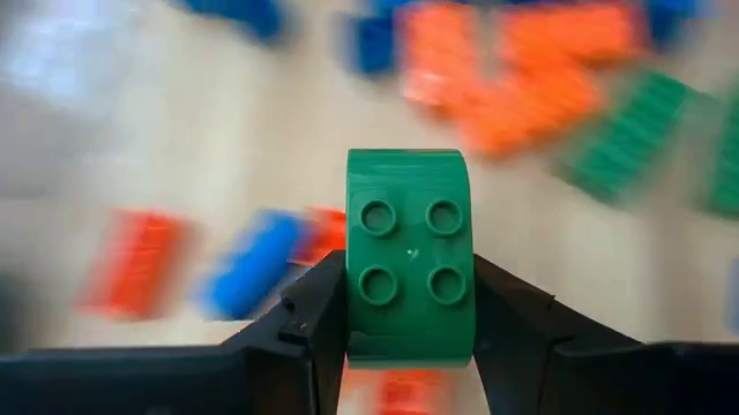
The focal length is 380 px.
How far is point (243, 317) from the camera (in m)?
0.201
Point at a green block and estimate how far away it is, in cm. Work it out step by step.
Location: (411, 256)
Edges: (407, 150), (412, 368)
Size in pixels = sqrt((412 - 407)**2 + (368 - 150)**2) = 218 px
Physical size ~ 5.6 cm
Depth = focal length * physical size / size in pixels = 380 * 5.6 / 218 = 9.8 cm
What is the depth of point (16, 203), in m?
0.288
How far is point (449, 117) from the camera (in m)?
0.218
